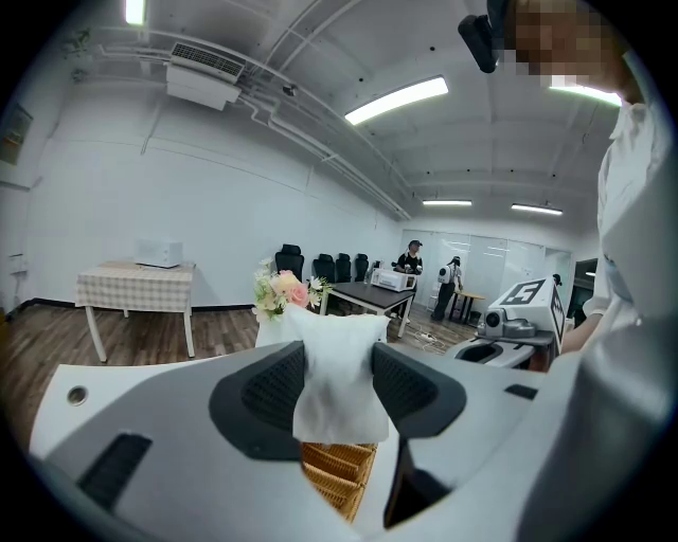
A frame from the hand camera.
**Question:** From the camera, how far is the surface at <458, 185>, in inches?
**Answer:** 142.3

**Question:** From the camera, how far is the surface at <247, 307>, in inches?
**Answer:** 91.6

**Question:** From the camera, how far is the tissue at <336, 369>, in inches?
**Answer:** 3.7

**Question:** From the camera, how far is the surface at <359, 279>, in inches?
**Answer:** 167.0

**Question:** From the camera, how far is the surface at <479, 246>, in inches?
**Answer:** 145.5

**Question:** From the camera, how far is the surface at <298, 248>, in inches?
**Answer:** 105.3

